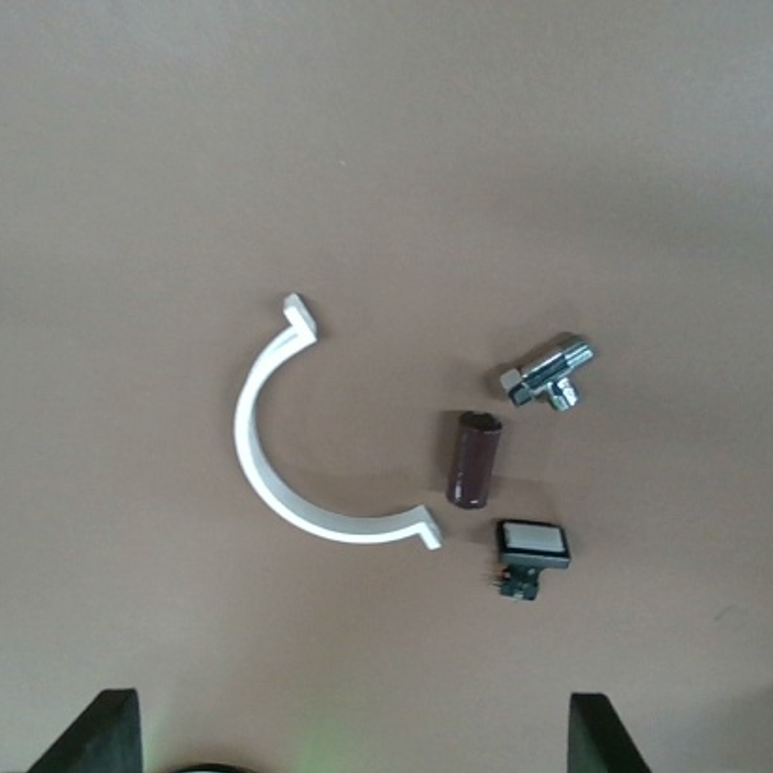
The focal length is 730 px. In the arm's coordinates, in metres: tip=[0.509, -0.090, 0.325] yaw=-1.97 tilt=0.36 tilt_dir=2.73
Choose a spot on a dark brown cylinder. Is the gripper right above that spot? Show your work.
Dark brown cylinder: at (479, 432)
Spot straight below the gripper: (382, 328)
Gap right in the picture ≈ 0.061 m
Gap up in the picture ≈ -0.062 m
Picture right, in the arm's axes = (cos(yaw), sin(yaw)) = (cos(-1.97), sin(-1.97)) = (-0.389, -0.921)
Picture up, in the arm's axes = (-sin(yaw), cos(yaw)) = (0.921, -0.389)
Move = gap right × picture right + gap up × picture up = 0.061 × (-0.389, -0.921) + (-0.062) × (0.921, -0.389) = (-0.081, -0.032) m
Goal = tip + move = (0.509, -0.090) + (-0.081, -0.032) = (0.428, -0.122) m
Length of the move = √((-0.081)² + (-0.032)²) = 0.087 m
Lined up (within 0.02 m)? 0.087 ≥ 0.02, so no
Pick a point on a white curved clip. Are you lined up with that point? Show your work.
White curved clip: at (353, 530)
Spot straight below the gripper: (382, 328)
Gap right in the picture ≈ -0.025 m
Gap up in the picture ≈ -0.142 m
Picture right, in the arm's axes = (cos(yaw), sin(yaw)) = (cos(-1.97), sin(-1.97)) = (-0.389, -0.921)
Picture up, in the arm's axes = (-sin(yaw), cos(yaw)) = (0.921, -0.389)
Move = gap right × picture right + gap up × picture up = -0.025 × (-0.389, -0.921) + (-0.142) × (0.921, -0.389) = (-0.121, 0.078) m
Goal = tip + move = (0.509, -0.090) + (-0.121, 0.078) = (0.388, -0.012) m
Length of the move = √((-0.121)² + 0.078²) = 0.144 m
Lined up (within 0.02 m)? 0.144 ≥ 0.02, so no
